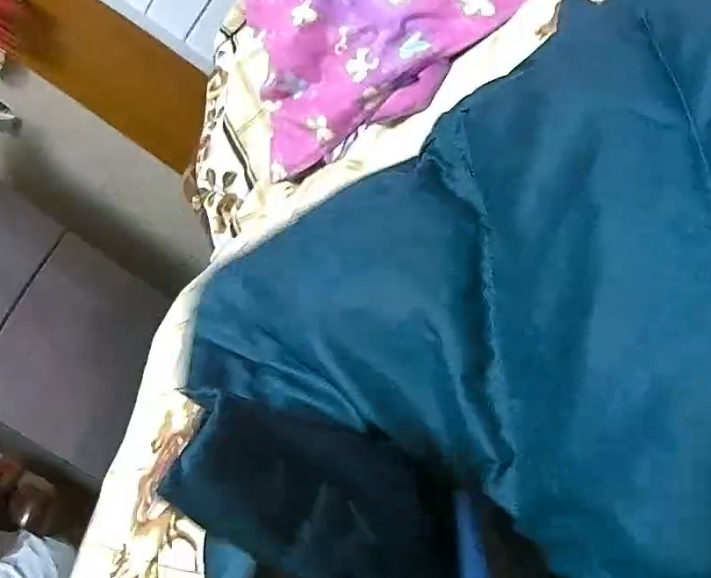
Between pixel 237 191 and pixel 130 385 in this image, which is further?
pixel 130 385

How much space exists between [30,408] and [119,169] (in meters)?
0.669

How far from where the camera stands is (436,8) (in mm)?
524

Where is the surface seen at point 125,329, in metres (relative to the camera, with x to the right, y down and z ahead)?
(-0.593, 0.091, 1.311)

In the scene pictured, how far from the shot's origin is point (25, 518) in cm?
101.8

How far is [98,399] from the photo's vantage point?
3.866ft

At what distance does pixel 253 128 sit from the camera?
870 mm

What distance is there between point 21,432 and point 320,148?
0.922m

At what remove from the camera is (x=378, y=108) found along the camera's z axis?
1.834 ft

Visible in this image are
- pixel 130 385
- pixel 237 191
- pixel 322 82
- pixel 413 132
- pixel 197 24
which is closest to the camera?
pixel 413 132

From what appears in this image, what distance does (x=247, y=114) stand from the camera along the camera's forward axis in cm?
87.0

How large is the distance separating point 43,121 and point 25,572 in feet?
3.820

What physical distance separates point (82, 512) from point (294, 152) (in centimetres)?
99.8

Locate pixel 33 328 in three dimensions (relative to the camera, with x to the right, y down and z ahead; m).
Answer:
(-0.773, 0.068, 1.137)

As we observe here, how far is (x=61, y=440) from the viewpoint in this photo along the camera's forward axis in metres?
1.071

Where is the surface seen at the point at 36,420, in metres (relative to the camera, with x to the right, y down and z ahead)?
(-0.729, 0.270, 1.051)

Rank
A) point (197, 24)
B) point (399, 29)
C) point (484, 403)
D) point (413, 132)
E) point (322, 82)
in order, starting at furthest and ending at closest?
point (197, 24) → point (322, 82) → point (399, 29) → point (413, 132) → point (484, 403)

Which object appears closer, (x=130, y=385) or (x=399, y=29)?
(x=399, y=29)

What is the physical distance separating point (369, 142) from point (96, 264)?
1.073 m

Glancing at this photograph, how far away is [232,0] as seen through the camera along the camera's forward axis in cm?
97.2

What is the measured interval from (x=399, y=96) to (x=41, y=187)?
145.2 cm

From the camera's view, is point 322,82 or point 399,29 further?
point 322,82

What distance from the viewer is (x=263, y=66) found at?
0.825m
